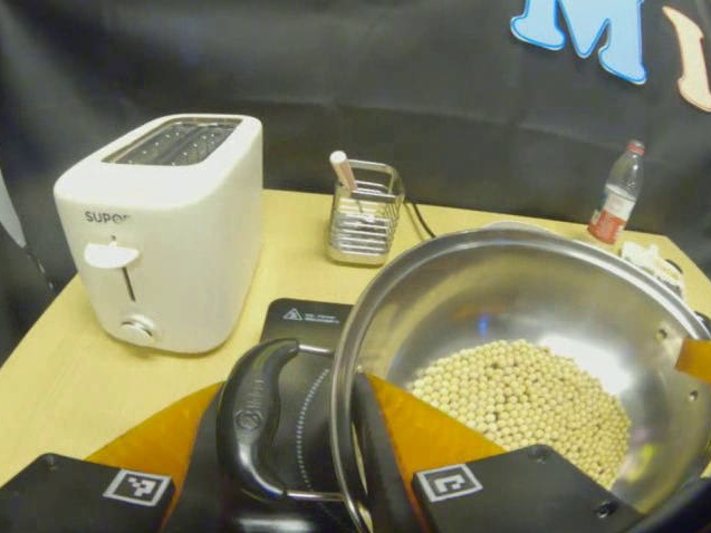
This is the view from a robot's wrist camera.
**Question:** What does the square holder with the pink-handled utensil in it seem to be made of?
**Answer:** It seems to be made of shiny metal, probably steel wire.

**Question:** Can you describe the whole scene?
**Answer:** A two-jawed gripper reaches over a light wooden table toward a large metal pan holding many small, round, pale yellow beans or balls. A white toaster stands on the left, with a wire utensil holder, a clear bottle with a red cap and a flat black appliance also on the table. A dark cloth hangs behind it all, with parts of large colored letters at the top right.

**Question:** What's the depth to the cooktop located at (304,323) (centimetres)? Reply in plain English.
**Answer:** The estimated depth of the cooktop located at (304,323) from the camera is 26.1 cm.

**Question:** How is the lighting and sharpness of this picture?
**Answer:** The scene is brightly lit with glare on the shiny metal, and the picture is a little soft but clear enough to make out most objects.

